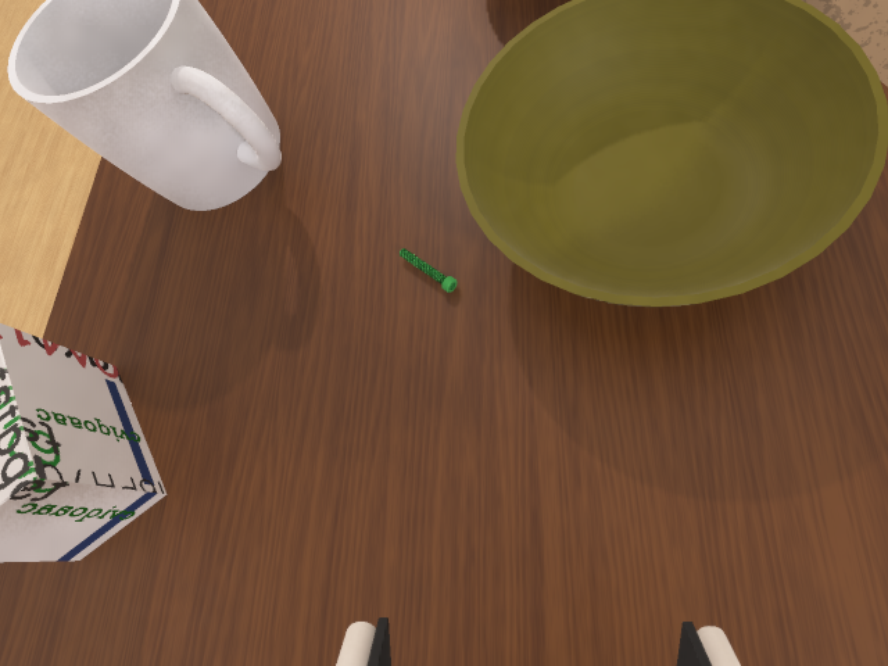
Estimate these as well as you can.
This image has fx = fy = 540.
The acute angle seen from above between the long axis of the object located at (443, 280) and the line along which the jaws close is 39 deg.
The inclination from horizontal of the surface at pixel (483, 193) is 64 deg.
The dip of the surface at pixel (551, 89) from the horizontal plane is 50 deg.
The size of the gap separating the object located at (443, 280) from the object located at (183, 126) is 0.067m.
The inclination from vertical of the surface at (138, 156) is 3 deg.
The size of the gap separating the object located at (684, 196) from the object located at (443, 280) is 0.031m.
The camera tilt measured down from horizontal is 63 deg.
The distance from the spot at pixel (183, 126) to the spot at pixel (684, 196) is 0.206m.
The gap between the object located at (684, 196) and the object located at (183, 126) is 0.081m.
